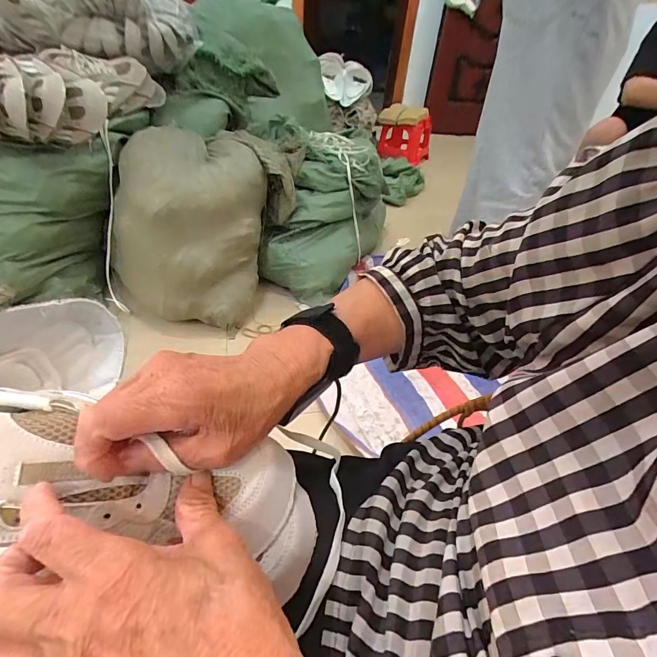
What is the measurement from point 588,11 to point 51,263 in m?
1.379

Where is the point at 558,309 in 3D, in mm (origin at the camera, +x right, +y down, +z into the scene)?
(132, -11, 221)

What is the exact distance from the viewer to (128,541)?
0.171 meters

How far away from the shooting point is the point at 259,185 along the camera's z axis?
1.027 meters

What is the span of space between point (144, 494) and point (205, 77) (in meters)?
1.342

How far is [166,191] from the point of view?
0.896m

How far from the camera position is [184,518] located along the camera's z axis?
0.666 feet

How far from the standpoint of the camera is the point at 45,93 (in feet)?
2.687

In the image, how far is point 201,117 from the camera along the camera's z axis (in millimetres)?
1114

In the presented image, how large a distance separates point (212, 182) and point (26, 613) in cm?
92.3

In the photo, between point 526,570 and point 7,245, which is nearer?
point 526,570

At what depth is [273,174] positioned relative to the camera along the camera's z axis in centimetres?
105.8

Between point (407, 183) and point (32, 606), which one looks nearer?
point (32, 606)

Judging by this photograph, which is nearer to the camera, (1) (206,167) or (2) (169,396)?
(2) (169,396)

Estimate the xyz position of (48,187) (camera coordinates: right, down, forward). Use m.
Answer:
(-0.731, -0.367, 0.999)

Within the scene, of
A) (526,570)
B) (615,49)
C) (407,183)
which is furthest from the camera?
(407,183)

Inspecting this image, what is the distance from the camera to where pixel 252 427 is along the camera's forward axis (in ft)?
0.754

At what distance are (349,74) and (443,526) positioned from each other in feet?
6.284

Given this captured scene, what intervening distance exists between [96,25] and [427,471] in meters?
1.297

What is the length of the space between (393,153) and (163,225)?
5.177 feet

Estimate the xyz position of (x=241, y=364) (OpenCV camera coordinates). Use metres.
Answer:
(-0.055, 0.023, 0.245)

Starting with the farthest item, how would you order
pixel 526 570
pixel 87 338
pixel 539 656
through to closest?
pixel 87 338 → pixel 526 570 → pixel 539 656

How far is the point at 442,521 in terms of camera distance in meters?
0.254
